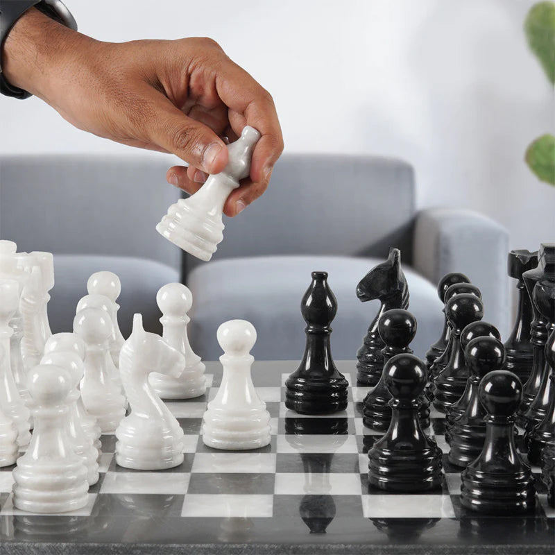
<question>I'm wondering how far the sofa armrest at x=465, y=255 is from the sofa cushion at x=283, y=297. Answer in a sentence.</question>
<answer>From the sofa cushion at x=283, y=297 to the sofa armrest at x=465, y=255 it is 0.62 m.</answer>
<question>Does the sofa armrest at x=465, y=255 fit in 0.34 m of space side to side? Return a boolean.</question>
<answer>true</answer>
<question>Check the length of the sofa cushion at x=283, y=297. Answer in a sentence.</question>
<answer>The overall length of the sofa cushion at x=283, y=297 works out to 0.58 m.</answer>
